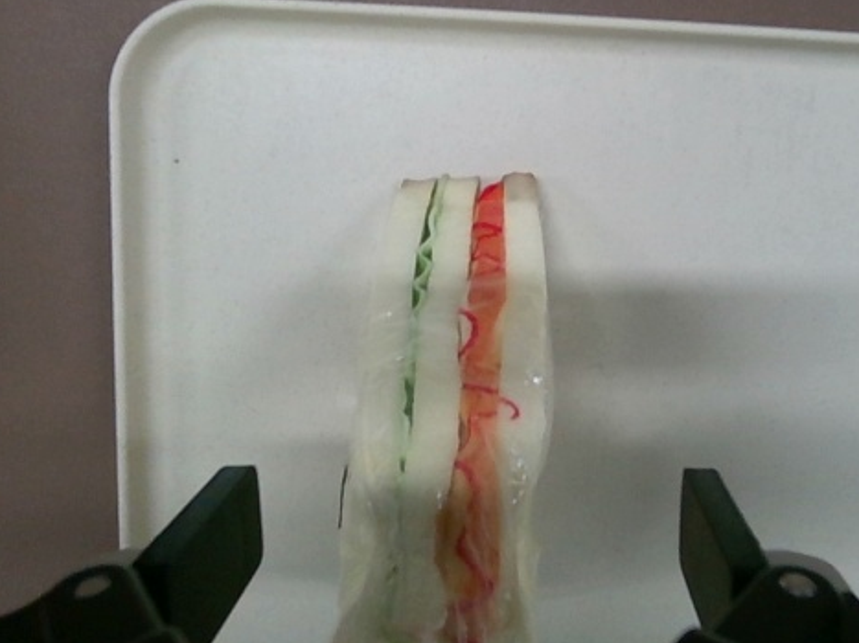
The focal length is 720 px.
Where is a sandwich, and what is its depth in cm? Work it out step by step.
Pixel: (451, 425)
Edge pixels: (354, 420), (548, 437)
Apparent size = sqrt((548 - 354)^2 + (437 - 420)^2) = 195 px
True size ≈ 4.8 cm
Depth = focal length * true size / apparent size = 720 * 4.8 / 195 = 17.7 cm
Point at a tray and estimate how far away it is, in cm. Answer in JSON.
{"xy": [819, 223], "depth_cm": 25.3}
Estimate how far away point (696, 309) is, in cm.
25.3
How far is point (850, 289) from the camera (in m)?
0.257
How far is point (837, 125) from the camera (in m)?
0.250
